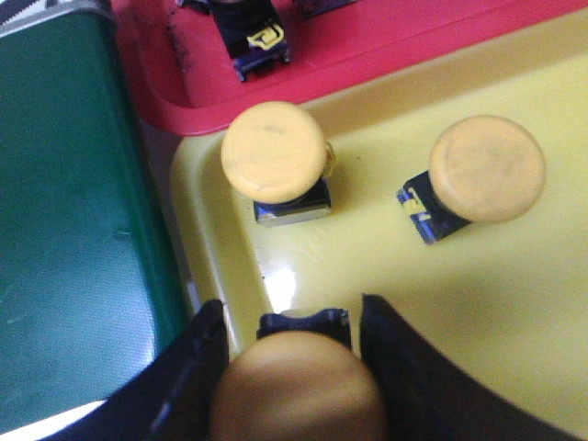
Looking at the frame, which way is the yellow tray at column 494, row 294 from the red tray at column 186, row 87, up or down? Down.
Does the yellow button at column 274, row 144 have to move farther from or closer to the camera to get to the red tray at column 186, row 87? Farther.
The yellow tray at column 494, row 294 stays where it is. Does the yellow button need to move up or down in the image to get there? Down.
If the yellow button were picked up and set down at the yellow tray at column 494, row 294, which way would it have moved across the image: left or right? Right.
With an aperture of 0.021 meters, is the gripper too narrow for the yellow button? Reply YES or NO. YES.
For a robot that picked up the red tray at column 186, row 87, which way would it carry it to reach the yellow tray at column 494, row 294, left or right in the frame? Right.
